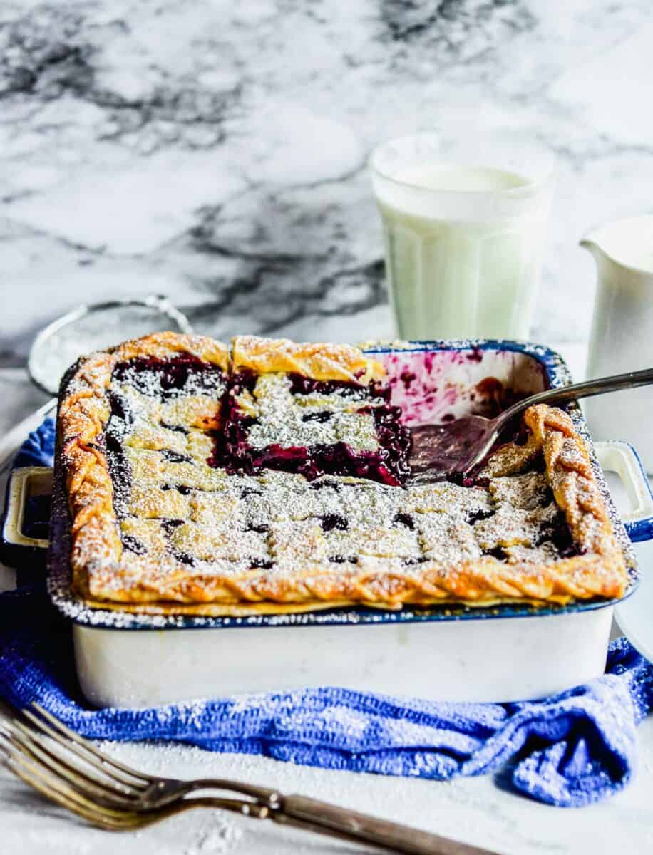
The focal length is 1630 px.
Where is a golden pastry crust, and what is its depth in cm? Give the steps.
Location: (311, 573)
Endpoints: (67, 491), (623, 556)
Size in pixels = √((623 − 67)² + (556 − 491)²) = 560 px
Real size ≈ 21.2 cm
Distance from the camera = focal length × real size / size in pixels = 1630 × 21.2 / 560 = 61.7 cm
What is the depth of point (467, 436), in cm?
75.4
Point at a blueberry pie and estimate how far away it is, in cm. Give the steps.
Location: (304, 491)
Endpoints: (60, 448), (621, 551)
Size in pixels = √((621 − 60)² + (551 − 448)²) = 570 px
Real size ≈ 23.7 cm
Distance from the camera = focal length × real size / size in pixels = 1630 × 23.7 / 570 = 67.8 cm
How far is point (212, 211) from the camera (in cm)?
88.2
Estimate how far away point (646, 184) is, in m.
0.891
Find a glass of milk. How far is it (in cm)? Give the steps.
Location: (460, 239)
Endpoints: (433, 136), (486, 336)
Size in pixels = √((486 − 433)² + (336 − 136)²) = 207 px
Real size ≈ 10.6 cm
Distance from the camera = focal length × real size / size in pixels = 1630 × 10.6 / 207 = 83.5 cm
